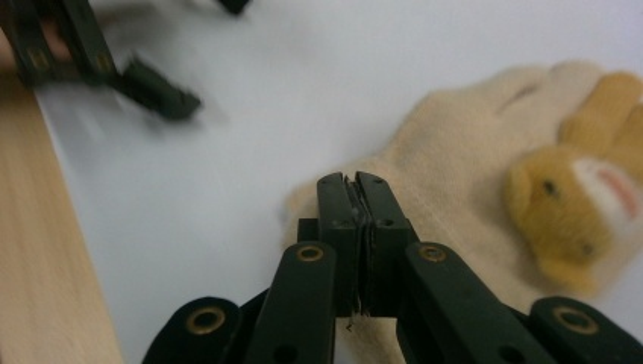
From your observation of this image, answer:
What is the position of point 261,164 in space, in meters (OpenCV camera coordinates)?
(-0.031, -0.009, 0.174)

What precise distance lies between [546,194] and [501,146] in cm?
3.9

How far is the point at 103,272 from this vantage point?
147mm

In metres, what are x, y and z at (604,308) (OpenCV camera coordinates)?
(0.106, 0.047, 0.122)

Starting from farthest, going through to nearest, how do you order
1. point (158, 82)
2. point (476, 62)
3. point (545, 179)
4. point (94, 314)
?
point (476, 62) → point (158, 82) → point (94, 314) → point (545, 179)

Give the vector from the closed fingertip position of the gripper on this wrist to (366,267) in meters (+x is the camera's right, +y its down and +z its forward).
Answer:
(0.002, 0.014, -0.032)

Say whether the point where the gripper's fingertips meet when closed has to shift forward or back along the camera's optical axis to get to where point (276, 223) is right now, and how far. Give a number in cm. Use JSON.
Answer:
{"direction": "forward", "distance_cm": 4.6}

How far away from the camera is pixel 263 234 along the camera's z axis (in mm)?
156

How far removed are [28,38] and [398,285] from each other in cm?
18.1

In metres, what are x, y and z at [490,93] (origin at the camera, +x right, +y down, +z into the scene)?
(0.092, -0.048, 0.179)

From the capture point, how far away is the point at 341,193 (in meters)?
0.100

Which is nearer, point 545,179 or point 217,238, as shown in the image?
point 545,179

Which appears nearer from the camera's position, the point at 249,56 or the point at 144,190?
the point at 144,190

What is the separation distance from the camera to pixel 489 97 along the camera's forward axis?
17.6 centimetres

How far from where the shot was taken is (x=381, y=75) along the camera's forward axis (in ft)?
0.664

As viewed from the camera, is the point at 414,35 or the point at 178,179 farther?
the point at 414,35

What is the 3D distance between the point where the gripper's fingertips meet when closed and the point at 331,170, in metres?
0.061

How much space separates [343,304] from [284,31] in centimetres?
19.8

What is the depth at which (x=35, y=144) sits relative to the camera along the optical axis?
7.20 inches

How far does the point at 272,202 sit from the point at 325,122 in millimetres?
56

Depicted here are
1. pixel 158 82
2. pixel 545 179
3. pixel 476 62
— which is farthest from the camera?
pixel 476 62

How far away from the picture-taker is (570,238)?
0.121 metres

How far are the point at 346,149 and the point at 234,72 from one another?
9.0cm

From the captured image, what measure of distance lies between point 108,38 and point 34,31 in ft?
0.280

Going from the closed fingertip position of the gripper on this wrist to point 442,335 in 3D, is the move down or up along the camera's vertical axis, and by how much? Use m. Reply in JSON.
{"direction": "down", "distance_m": 0.019}

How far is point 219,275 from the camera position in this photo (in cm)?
14.7

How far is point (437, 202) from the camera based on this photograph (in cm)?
14.5
